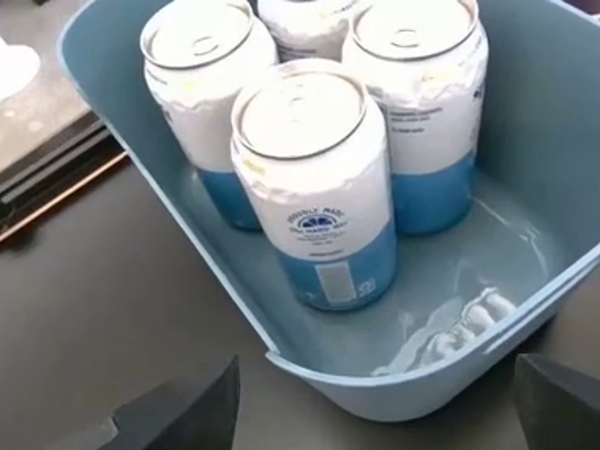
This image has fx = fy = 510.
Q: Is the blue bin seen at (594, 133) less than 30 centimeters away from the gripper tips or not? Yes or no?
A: yes
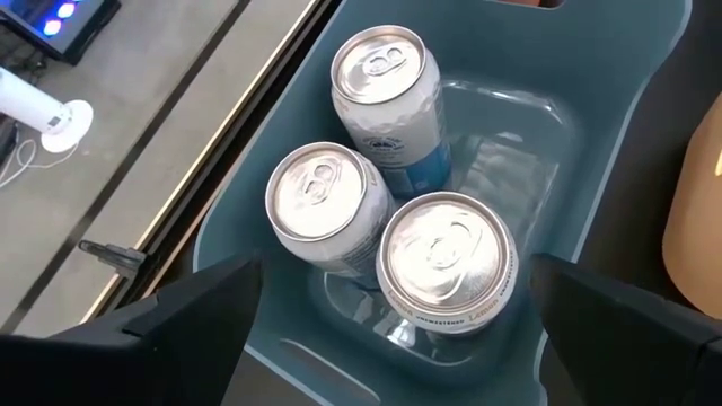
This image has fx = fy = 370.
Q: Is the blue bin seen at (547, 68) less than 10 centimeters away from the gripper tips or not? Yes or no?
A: no
